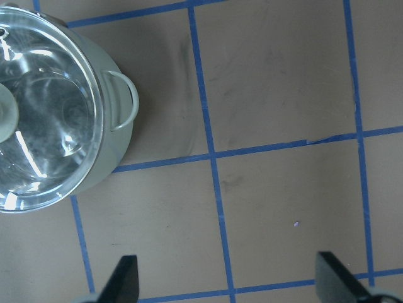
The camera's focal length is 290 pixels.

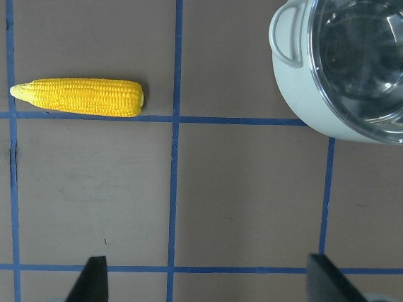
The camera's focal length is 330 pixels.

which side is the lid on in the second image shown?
right

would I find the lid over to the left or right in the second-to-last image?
left

